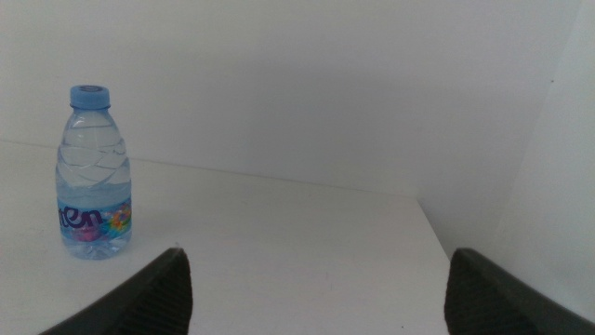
[INFO] the blue cap camera distance: 36.7 cm
[INFO] the bottle major axis length: 16.5 cm
